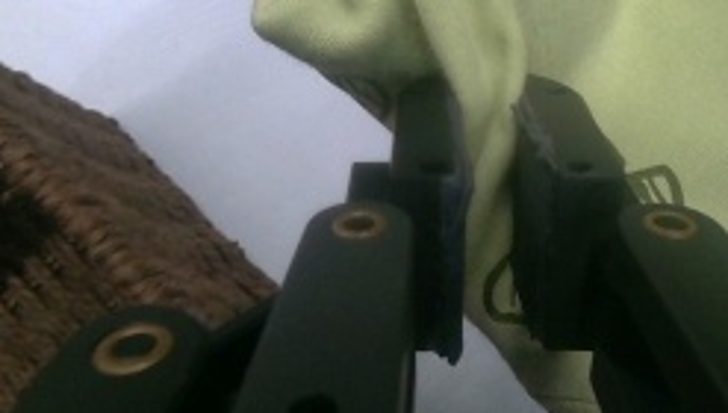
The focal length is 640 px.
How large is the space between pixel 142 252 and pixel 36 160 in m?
0.032

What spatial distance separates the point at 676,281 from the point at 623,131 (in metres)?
0.088

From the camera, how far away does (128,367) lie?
6.4 centimetres

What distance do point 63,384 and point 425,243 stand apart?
44 mm

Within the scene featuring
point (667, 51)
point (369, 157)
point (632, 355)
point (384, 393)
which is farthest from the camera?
point (369, 157)

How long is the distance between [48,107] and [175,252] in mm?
70

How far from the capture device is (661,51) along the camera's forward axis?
0.484 ft

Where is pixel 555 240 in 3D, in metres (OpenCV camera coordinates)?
(0.026, 0.005, 0.083)

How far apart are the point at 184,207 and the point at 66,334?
0.070 meters

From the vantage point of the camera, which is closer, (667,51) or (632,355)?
(632,355)

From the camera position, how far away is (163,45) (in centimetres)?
28.2

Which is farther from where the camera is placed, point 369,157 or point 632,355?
point 369,157

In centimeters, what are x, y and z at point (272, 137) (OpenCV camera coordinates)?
(-3.7, -2.9, 27.0)

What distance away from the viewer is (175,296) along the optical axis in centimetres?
15.2

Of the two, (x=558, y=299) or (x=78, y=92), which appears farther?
(x=78, y=92)

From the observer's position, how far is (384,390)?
0.056 metres

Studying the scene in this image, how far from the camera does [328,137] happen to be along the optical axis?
0.267 metres

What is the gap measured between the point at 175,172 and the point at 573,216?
218 mm

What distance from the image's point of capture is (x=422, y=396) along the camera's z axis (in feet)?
0.813

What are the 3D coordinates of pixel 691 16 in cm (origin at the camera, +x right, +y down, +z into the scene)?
(8.0, -4.7, 14.8)

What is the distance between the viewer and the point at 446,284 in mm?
85

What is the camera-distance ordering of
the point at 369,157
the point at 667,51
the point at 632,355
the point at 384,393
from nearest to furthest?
the point at 384,393, the point at 632,355, the point at 667,51, the point at 369,157

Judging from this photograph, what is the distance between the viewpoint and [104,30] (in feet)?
0.939
